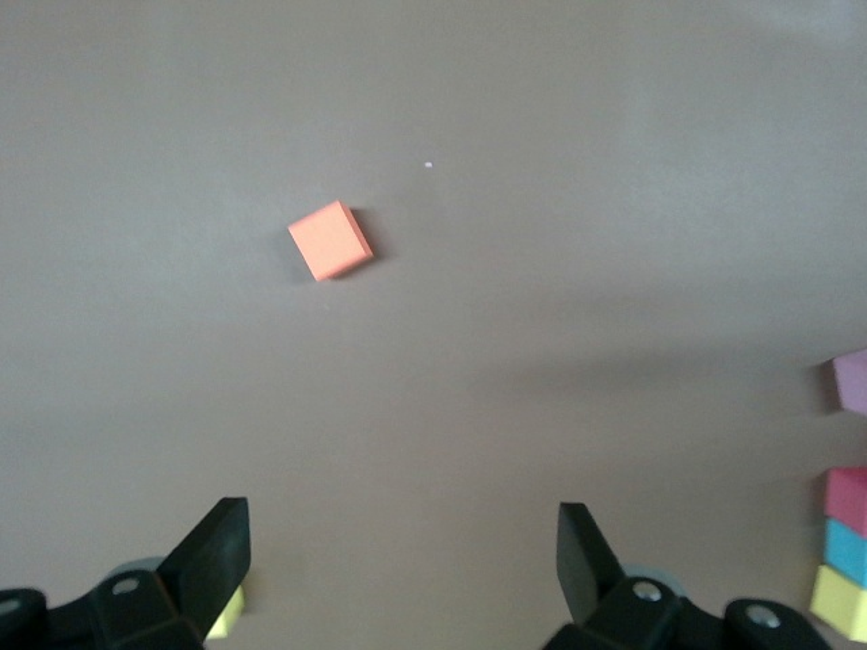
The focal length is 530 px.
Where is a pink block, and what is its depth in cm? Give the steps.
Position in the image: (847, 481)
Opposite edges: (846, 467), (846, 524)
Span in the image = 524 − 467 = 57 px
Actual span ≈ 6.6 cm
Depth = focal length × actual span ÷ span in the image = 530 × 6.6 ÷ 57 = 61.4 cm
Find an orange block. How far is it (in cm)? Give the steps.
Position in the image: (329, 237)
Opposite edges: (315, 213), (346, 270)
Span in the image = √((346 − 315)² + (270 − 213)²) = 65 px
Actual span ≈ 6.5 cm
Depth = focal length × actual span ÷ span in the image = 530 × 6.5 ÷ 65 = 53.0 cm
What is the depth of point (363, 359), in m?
0.615
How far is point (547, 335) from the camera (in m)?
0.612
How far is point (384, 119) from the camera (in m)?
0.580
